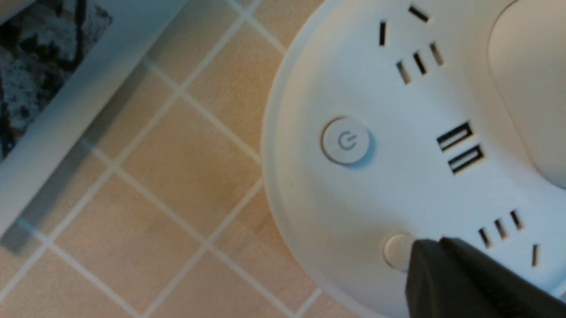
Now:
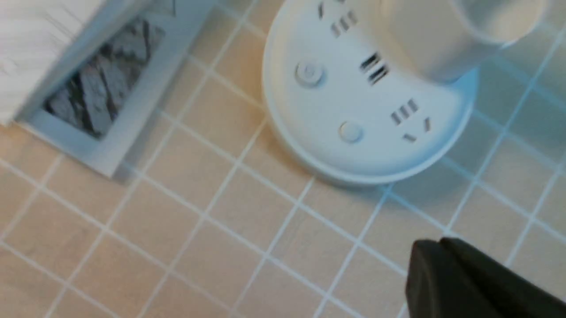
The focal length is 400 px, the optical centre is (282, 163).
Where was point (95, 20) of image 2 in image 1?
out of view
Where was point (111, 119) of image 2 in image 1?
[3, 150]
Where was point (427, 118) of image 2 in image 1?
[536, 245]
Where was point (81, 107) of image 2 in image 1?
out of view
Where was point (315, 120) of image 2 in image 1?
[345, 222]
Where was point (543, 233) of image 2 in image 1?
out of view
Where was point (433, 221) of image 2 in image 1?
out of view
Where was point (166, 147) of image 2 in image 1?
[93, 204]
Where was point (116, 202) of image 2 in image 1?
[7, 279]
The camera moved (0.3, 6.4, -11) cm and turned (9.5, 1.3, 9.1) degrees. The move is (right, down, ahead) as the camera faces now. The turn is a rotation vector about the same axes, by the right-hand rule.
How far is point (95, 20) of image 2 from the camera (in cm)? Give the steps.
Match in image 1: out of view, so can't triangulate
Depth by eye ≈ 22.3 cm
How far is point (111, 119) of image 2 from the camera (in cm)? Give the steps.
Match in image 1: (3, 150)
Lens distortion: small
Without the rotation = (3, 150) rotated by (-9.5, -1.3, -9.1) degrees = (-9, 264)
Disparity in y = 264 − 119 = 145 px
Pixels from centre = 264 − 163 = 101 px
Depth = (focal length × move down − pixels from centre × move ahead) ÷ disparity = (400 × 6.4 − 101 × (-11)) ÷ 145 = (2560 − (-1111)) ÷ 145 = 3671 ÷ 145 = 25.3 cm
